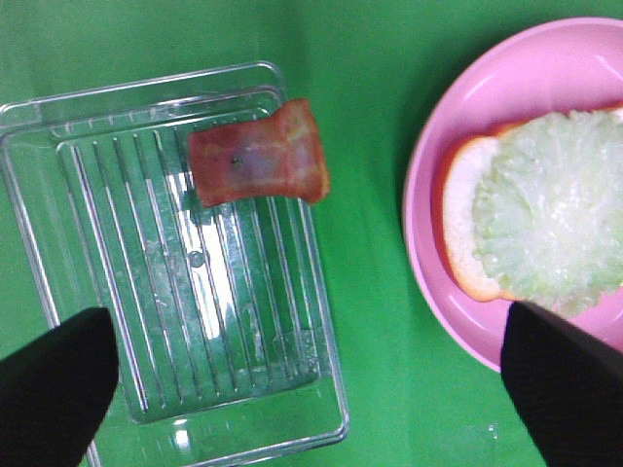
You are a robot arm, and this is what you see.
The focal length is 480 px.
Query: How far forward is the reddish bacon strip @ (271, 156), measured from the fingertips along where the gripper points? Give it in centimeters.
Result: 16.3 centimeters
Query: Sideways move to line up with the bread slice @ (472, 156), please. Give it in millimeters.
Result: Right by 93 millimeters
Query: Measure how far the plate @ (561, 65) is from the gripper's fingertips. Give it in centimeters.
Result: 24.7 centimeters
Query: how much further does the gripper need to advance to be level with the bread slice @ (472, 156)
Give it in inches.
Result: 6.2 inches
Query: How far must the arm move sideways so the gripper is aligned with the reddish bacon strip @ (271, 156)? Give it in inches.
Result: Left by 0.8 inches
